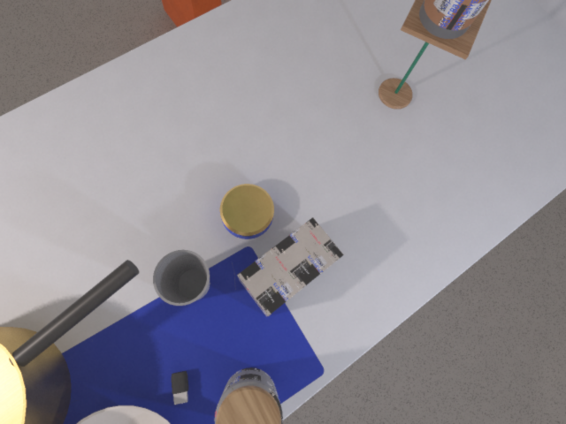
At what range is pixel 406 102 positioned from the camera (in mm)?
690

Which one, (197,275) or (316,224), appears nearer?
(316,224)

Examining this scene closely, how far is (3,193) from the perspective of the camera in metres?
0.60

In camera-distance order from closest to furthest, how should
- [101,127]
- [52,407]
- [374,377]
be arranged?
[52,407] → [101,127] → [374,377]

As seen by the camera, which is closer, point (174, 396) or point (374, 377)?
point (174, 396)

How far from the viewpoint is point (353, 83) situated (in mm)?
702

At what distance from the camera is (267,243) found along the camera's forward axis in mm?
607

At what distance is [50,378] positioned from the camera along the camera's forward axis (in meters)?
0.48

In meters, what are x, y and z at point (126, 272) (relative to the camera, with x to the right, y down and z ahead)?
(-0.184, 0.071, 0.439)

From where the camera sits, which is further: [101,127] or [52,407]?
[101,127]

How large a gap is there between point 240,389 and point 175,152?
0.40 meters

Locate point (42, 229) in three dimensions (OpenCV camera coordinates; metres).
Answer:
(-0.375, 0.027, 0.587)

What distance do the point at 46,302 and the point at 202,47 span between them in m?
0.51

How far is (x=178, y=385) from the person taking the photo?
0.52 meters

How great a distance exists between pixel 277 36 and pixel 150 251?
0.46 metres

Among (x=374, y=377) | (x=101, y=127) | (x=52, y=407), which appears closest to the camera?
(x=52, y=407)

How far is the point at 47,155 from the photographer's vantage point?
621mm

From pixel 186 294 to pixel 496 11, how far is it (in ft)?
2.71

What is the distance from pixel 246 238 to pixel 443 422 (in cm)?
121.4

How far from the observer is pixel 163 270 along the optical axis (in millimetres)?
505

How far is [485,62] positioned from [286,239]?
554mm

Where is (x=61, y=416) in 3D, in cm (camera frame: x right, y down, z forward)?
(-29.7, 27.5, 50.4)

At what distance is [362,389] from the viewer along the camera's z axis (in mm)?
1354
